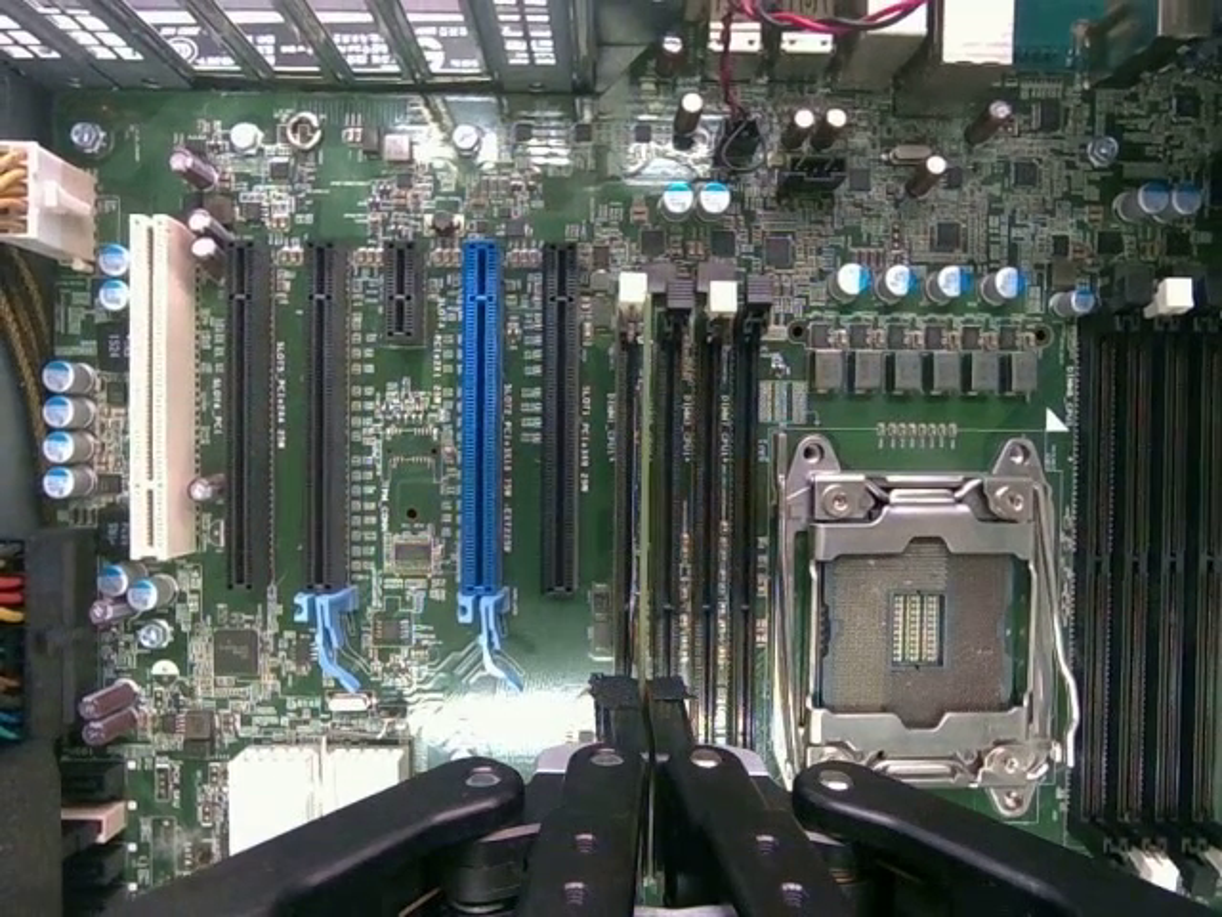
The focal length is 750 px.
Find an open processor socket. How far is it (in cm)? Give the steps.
Position in the image: (925, 612)
Endpoints: (774, 623), (1060, 629)
Span in pixels = √((1060 - 774)² + (629 - 623)²) = 286 px
Actual span ≈ 7.7 cm
Distance from the camera = focal length · actual span / span in pixels = 750 · 7.7 / 286 = 20.2 cm
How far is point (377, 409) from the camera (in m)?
0.20
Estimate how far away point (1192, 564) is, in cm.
20.1
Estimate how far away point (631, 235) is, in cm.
20.0
